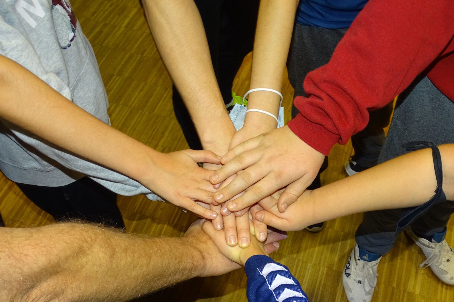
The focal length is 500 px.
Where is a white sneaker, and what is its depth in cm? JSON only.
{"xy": [360, 279], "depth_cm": 124.0}
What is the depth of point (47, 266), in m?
0.684
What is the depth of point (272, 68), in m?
0.988
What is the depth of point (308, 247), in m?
1.351
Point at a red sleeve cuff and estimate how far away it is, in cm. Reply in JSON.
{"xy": [313, 134], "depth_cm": 86.9}
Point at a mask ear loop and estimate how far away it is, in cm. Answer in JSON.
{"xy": [439, 190], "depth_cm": 76.5}
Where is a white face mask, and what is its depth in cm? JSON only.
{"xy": [242, 116], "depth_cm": 105.1}
